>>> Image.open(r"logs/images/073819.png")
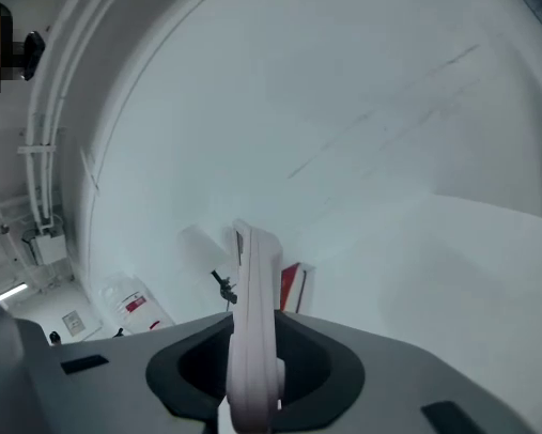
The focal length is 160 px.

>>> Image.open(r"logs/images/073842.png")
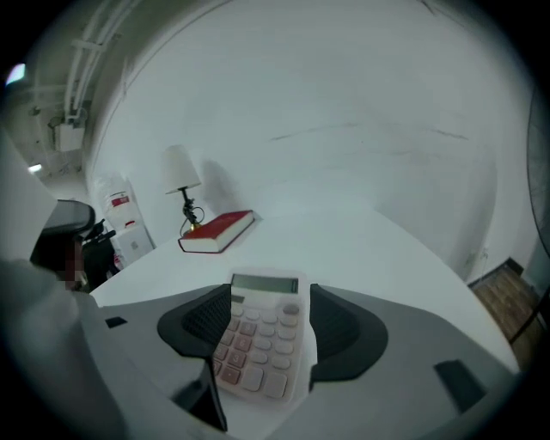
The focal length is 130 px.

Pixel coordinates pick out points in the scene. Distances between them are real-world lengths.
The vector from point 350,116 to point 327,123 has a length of 3.8 inches.
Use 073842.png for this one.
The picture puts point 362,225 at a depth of 13.4 inches.
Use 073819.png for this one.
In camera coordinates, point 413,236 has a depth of 13.1 inches.
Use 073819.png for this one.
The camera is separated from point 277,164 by 20.6 inches.
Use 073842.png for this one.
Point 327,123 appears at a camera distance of 15.0 inches.
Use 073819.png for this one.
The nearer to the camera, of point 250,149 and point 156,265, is point 250,149.
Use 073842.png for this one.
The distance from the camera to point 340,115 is 14.0 inches.
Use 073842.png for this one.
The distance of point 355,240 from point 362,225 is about 4.0 inches.
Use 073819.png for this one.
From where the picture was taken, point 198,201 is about 25.5 inches away.
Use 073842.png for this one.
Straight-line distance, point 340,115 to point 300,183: 11.7 inches.
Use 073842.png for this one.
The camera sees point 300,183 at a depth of 18.9 inches.
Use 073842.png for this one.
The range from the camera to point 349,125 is 14.2 inches.
